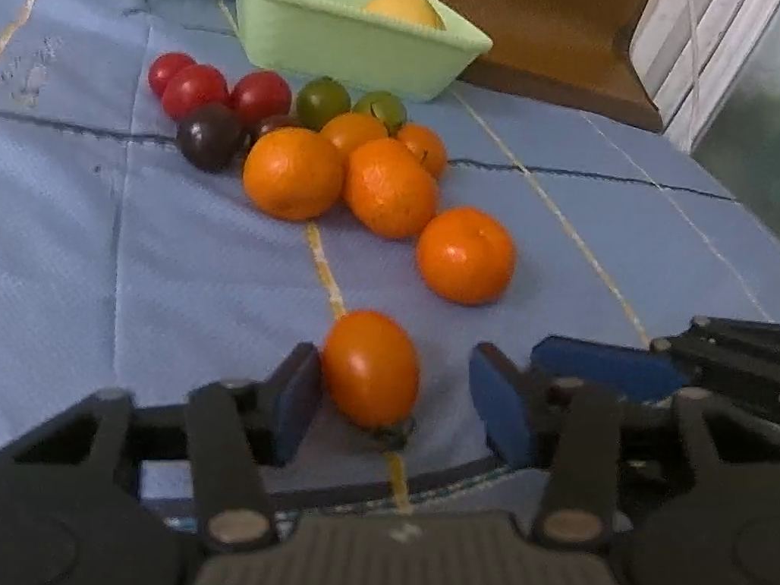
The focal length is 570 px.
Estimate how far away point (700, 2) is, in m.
0.642
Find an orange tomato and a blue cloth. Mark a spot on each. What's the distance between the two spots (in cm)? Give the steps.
Orange tomato: pixel (369, 369), depth: about 14.4 cm
Blue cloth: pixel (11, 235), depth: about 15.2 cm
Gap across the image: about 12.4 cm
Depth gap = 15.2 - 14.4 = 0.8 cm
Total distance = sqrt(gap across the image^2 + depth gap^2) = sqrt(12.4^2 + 0.8^2) = 12.4 cm
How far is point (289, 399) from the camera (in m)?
0.109
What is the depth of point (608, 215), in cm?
33.8
